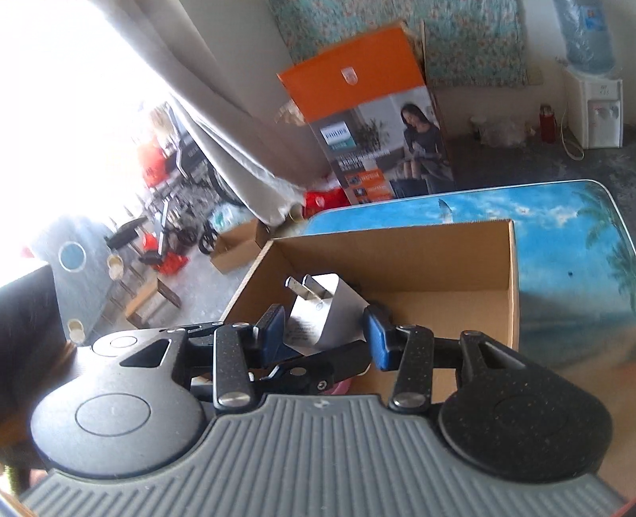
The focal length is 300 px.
**Question:** Estimate the distance between the camera and the spot at pixel [92, 244]. Give it in centimetres. Leave out the unit.
**Answer:** 176.0

**Question:** Estimate the distance between the camera and the spot at pixel [500, 81]. Give it in centimetres. Leave out the unit.
**Answer:** 113.4

**Question:** Estimate the distance between the camera and the spot at pixel [418, 389]. Give it in centimetres. Leave out the unit.
**Answer:** 6.1

**Question:** Estimate the distance between the camera and the spot at pixel [296, 259]. Give it in centimetres. Leave out the unit.
**Answer:** 43.6

**Question:** Estimate the distance between the camera and the spot at pixel [548, 286]. Give it in centimetres. Leave out the unit.
**Answer:** 29.3

